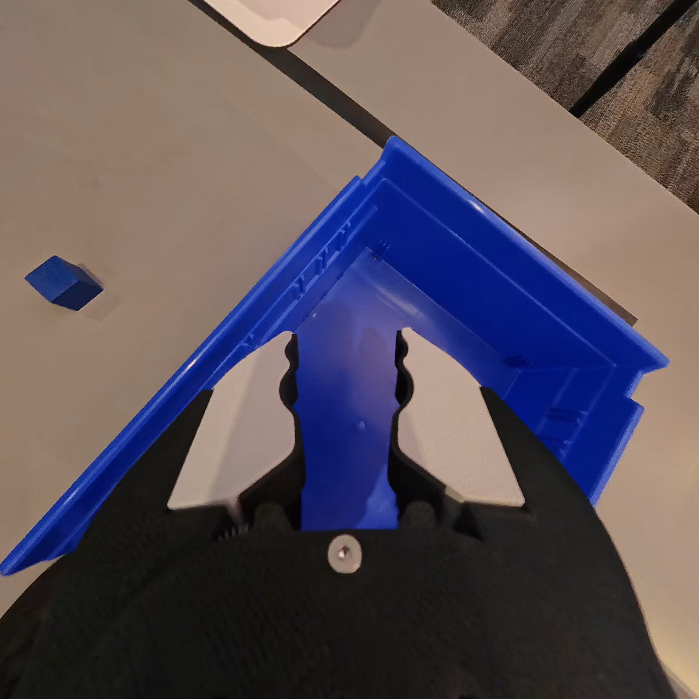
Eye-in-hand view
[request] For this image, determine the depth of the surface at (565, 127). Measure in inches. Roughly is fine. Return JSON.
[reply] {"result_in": 12}
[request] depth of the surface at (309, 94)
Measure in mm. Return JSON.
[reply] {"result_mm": 280}
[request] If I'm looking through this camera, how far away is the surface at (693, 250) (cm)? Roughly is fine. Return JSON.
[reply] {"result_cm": 32}
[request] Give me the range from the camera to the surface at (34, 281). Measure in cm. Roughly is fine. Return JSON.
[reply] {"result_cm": 20}
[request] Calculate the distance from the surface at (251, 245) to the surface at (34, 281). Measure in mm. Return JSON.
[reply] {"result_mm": 150}
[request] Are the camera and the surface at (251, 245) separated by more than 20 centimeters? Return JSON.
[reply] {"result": true}
